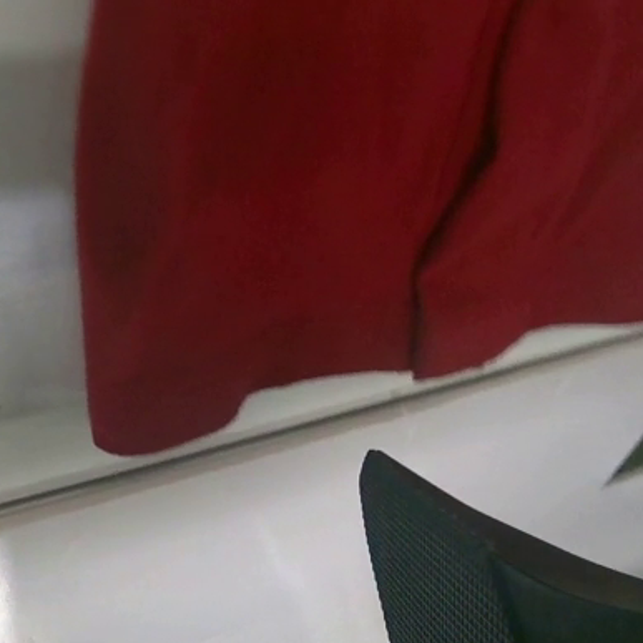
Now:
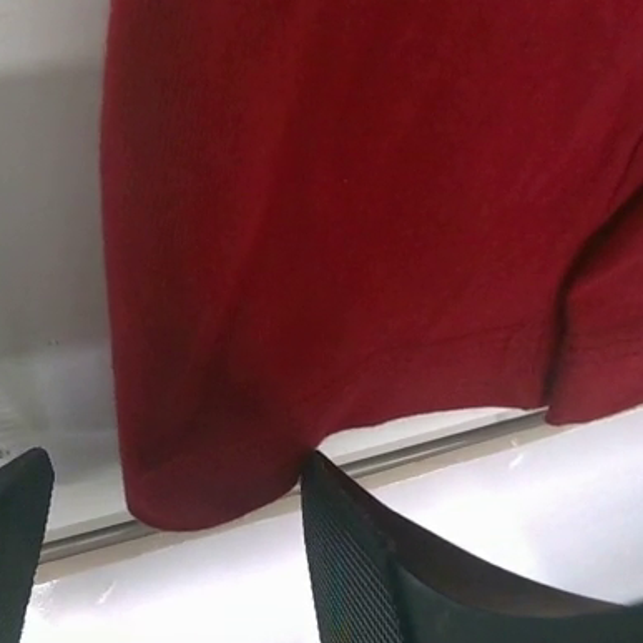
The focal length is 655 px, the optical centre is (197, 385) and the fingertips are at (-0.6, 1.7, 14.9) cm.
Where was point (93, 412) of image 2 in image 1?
[71, 371]
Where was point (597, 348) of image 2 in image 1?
[445, 322]
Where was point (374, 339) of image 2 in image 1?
[278, 308]
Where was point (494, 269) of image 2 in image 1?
[360, 258]
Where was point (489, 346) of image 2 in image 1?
[364, 320]
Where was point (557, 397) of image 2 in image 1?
[419, 363]
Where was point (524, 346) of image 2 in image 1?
[390, 321]
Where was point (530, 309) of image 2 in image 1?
[392, 291]
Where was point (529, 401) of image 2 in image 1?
[399, 365]
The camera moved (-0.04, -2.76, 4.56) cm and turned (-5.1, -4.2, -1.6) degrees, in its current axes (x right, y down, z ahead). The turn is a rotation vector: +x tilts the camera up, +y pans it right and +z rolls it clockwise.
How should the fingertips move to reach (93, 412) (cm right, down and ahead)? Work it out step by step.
In image 1: (71, 371)
Lens distortion: small
Without the rotation = (71, 371) rotated by (5.1, 4.2, 1.6) degrees = (121, 310)
Shift in y = 310 − 412 = -102 px
Pixels from centre = 310 − 385 = -75 px
Depth = (focal length × move down − pixels from centre × move ahead) / shift = (655 × (-2.76) − (-75) × 4.56) / (-102) = (-1807.8 − (-342)) / (-102) = -1465.8 / (-102) = 14.4 cm
Right of the camera = (x − centre x) × depth / focal length = (93 − 197) × 14.4 / 655 = -2.3 cm
Down from the camera = (y − centre y) × depth / focal length = (412 − 385) × 14.4 / 655 = 0.6 cm
Offset = (right, down, depth) − fingertips = (-2.3, 0.6, 14.4) − (-0.6, 1.7, 14.9) = (-1.7, -1.1, -0.5) cm
If I closed now, would that point be between the fingertips? maybe
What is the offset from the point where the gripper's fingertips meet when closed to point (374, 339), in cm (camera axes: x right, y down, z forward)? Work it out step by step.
In image 1: (278, 308)
Lens distortion: small
Without the rotation = (278, 308) rotated by (5.1, 4.2, 1.6) degrees = (332, 250)
Shift in y = 250 − 339 = -89 px
Pixels from centre = 250 − 385 = -135 px
Depth = (focal length × move down − pixels from centre × move ahead) / shift = (655 × (-2.76) − (-135) × 4.56) / (-89) = (-1807.8 − (-615.6)) / (-89) = -1192.2 / (-89) = 13.4 cm
Right of the camera = (x − centre x) × depth / focal length = (374 − 197) × 13.4 / 655 = 3.6 cm
Down from the camera = (y − centre y) × depth / focal length = (339 − 385) × 13.4 / 655 = -0.9 cm
Offset = (right, down, depth) − fingertips = (3.6, -0.9, 13.4) − (-0.6, 1.7, 14.9) = (4.2, -2.6, -1.5) cm
If I closed now, would that point be between the fingertips? no
